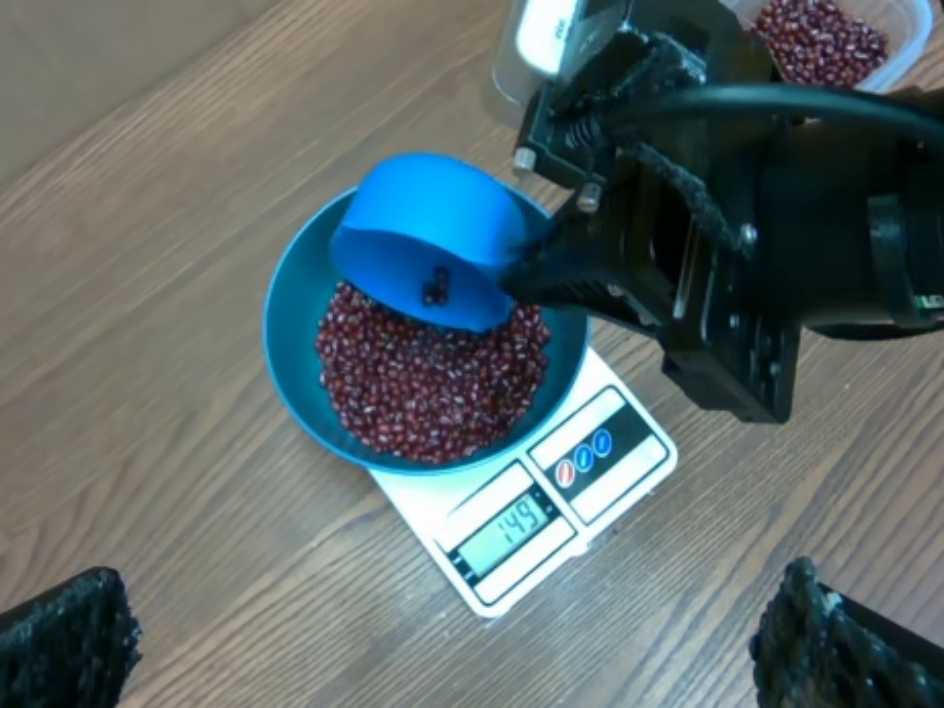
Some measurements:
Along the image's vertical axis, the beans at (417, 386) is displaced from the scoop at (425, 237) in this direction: down.
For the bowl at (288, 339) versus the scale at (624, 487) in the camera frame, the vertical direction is up.
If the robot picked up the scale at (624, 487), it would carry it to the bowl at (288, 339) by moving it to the left in the frame.
